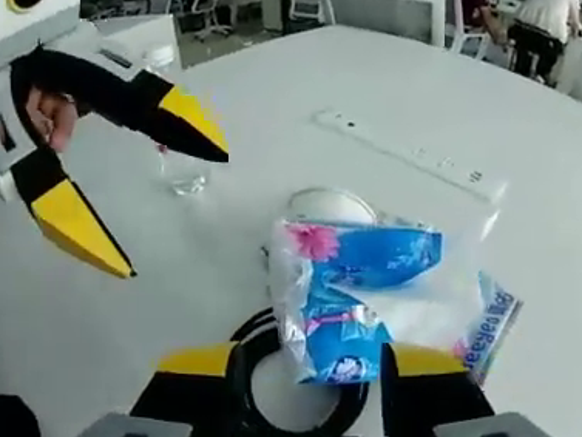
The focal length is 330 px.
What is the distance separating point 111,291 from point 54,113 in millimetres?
201

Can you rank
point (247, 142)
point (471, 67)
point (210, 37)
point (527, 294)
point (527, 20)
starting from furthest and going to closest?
point (210, 37) → point (527, 20) → point (471, 67) → point (247, 142) → point (527, 294)

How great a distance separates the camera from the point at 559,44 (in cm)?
140.5

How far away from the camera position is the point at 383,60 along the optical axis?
71.2 centimetres

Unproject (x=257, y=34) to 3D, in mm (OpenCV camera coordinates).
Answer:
(-468, -2398, 3802)

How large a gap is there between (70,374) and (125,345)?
0.225ft

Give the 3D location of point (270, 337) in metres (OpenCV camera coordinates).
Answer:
(-0.016, 0.093, 0.243)

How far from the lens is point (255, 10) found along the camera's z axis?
13.328 ft

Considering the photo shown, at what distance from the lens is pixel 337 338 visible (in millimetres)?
164

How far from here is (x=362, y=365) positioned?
162mm

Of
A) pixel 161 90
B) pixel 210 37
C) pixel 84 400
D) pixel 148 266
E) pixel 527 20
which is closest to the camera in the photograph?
pixel 161 90

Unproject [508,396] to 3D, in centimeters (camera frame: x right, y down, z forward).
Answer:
(17.0, 14.6, 19.1)

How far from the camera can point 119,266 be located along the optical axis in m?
0.116

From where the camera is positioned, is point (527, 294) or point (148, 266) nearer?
point (527, 294)

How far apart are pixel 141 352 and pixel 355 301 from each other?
7.69 inches

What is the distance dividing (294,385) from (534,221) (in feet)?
1.077

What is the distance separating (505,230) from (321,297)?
26.6 cm

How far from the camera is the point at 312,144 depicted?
1.480 feet

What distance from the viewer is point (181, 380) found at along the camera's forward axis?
81mm

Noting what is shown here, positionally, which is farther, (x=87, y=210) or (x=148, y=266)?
(x=148, y=266)

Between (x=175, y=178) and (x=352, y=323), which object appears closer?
(x=352, y=323)

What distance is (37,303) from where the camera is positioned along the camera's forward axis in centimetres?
28.0

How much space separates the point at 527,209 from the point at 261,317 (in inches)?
13.25
